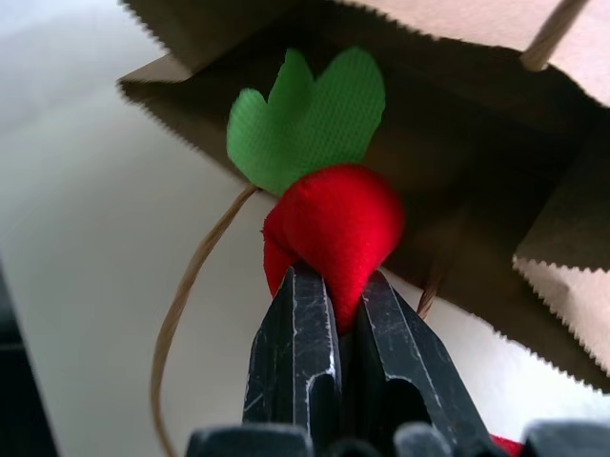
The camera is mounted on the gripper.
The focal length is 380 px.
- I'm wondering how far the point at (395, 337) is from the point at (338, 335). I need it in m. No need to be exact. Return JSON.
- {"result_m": 0.01}
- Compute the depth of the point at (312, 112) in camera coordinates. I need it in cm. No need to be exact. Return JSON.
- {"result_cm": 10}
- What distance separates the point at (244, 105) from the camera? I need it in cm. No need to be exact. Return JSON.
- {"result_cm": 10}
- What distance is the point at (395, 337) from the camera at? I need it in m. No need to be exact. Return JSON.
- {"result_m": 0.06}
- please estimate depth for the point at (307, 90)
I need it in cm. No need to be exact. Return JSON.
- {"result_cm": 10}
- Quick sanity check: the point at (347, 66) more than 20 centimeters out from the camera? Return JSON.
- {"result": false}
